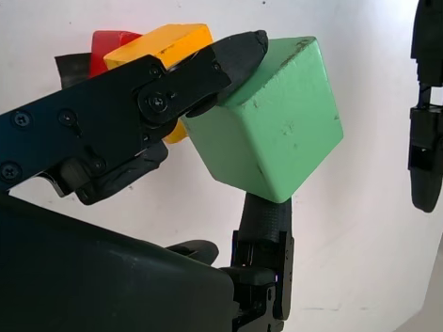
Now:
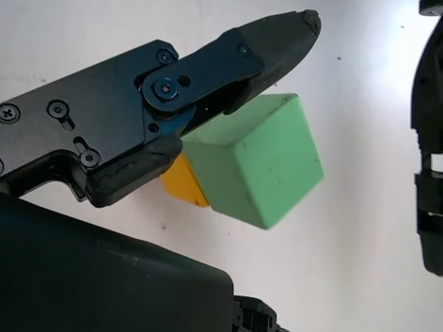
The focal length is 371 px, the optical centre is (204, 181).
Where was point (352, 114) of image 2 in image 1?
[350, 36]
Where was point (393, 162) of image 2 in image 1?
[392, 88]
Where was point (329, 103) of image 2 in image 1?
[325, 24]
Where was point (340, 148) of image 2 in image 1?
[334, 74]
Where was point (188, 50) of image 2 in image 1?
out of view
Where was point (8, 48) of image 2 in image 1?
out of view
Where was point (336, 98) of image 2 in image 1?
[333, 18]
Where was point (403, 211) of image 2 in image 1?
[399, 139]
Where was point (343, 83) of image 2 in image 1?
[342, 0]
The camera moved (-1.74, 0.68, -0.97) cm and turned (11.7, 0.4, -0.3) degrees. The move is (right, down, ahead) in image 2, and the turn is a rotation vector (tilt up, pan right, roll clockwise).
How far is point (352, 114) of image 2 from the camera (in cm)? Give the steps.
Same point in image 1: (350, 36)
Lens distortion: small
Corrected for the turn = (350, 36) rotated by (-11.7, -0.4, 0.3) degrees = (340, 119)
Disparity in x = 340 - 352 = -12 px
Pixels from centre = 340 - 204 = 136 px
Depth = (focal length · move right - pixels from centre · move ahead) / disparity = (371 · (-1.74) - 136 · (-0.97)) / (-12) = (-645.54 - (-131.92)) / (-12) = -513.62 / (-12) = 42.8 cm
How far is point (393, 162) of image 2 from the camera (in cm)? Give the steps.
Same point in image 1: (392, 88)
Lens distortion: small
Corrected for the turn = (392, 88) rotated by (-11.7, -0.4, 0.3) degrees = (384, 167)
Disparity in x = 384 - 393 = -9 px, too small to triangulate
Depth ≈ 50.4 cm
